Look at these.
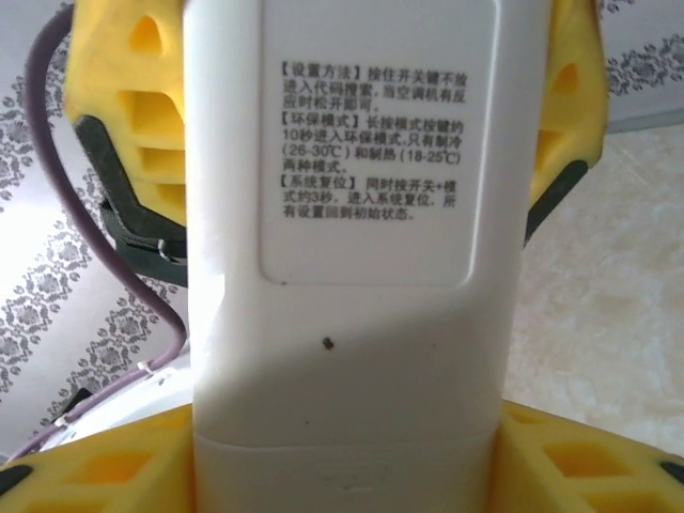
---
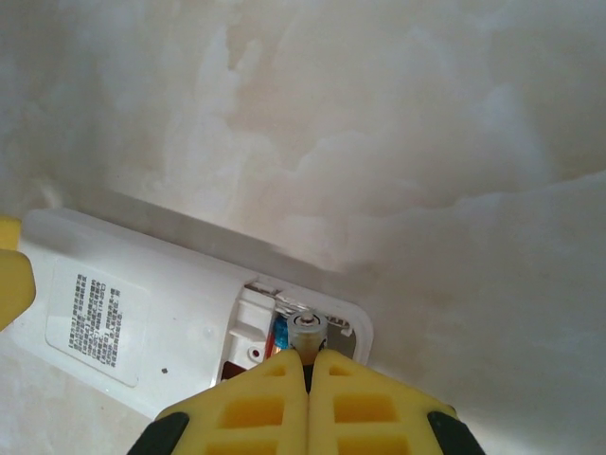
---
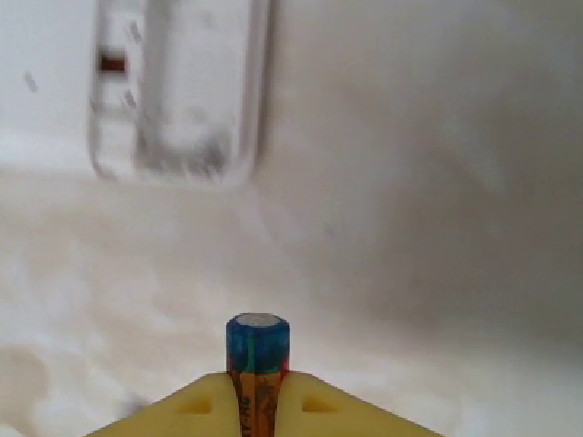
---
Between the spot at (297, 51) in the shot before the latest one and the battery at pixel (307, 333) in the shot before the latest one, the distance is three inches.
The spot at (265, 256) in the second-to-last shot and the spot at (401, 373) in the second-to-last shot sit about two inches from each other.
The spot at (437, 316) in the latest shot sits five inches from the camera.
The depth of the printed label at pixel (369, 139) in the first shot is two inches.
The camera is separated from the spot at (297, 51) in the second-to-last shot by four inches.
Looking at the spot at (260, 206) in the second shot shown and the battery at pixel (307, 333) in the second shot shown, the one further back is the spot at (260, 206) in the second shot shown.
